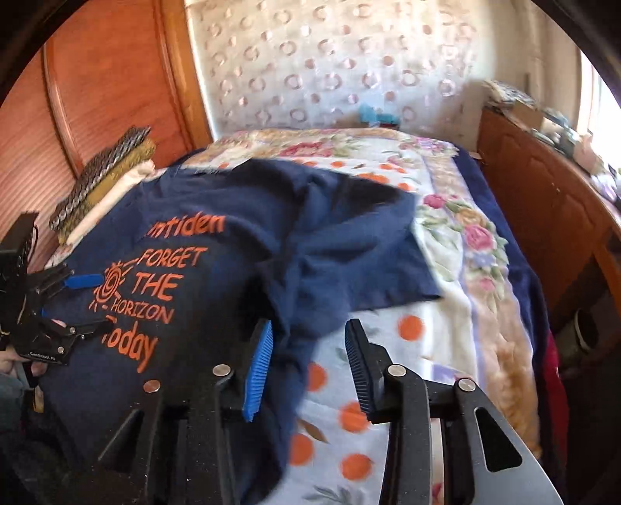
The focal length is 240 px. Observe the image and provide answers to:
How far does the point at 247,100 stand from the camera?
175.3 cm

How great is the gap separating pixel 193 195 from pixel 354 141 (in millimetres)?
991

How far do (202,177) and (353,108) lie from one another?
181.8 cm

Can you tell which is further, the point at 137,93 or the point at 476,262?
the point at 137,93

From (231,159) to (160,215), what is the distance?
0.860 metres

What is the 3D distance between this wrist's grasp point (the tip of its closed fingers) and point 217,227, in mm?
139

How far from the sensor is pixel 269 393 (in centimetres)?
12.3

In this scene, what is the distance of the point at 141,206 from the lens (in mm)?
280

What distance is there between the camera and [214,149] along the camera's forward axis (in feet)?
3.550

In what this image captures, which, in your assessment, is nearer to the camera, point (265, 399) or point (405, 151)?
point (265, 399)

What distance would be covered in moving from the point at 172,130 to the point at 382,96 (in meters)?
1.505

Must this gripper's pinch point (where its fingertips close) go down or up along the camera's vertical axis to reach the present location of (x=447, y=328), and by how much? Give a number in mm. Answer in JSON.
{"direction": "down", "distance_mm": 70}

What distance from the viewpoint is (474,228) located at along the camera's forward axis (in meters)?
0.549

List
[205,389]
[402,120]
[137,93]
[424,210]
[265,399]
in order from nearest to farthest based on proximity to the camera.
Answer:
[205,389] → [265,399] → [424,210] → [137,93] → [402,120]

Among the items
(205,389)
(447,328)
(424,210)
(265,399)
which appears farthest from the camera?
(424,210)

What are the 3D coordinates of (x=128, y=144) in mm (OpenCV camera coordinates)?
(-402, -275, 384)

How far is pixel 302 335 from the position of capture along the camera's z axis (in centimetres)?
14.1

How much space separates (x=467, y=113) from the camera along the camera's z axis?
130.0 cm

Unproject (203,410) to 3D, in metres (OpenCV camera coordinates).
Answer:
(-0.029, 0.040, 0.055)

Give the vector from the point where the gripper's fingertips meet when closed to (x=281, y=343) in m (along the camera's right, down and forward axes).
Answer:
(-0.016, 0.008, 0.008)

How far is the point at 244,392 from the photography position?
0.065 m

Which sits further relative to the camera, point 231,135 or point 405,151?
point 231,135

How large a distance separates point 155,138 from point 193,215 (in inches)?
45.44

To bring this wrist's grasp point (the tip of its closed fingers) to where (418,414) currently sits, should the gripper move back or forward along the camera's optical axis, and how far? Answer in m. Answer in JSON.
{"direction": "back", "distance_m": 0.075}

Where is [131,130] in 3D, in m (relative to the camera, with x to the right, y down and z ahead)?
(-0.411, -0.320, 0.390)

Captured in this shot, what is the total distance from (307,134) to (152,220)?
1.129 m

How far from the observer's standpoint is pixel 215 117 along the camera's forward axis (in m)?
1.932
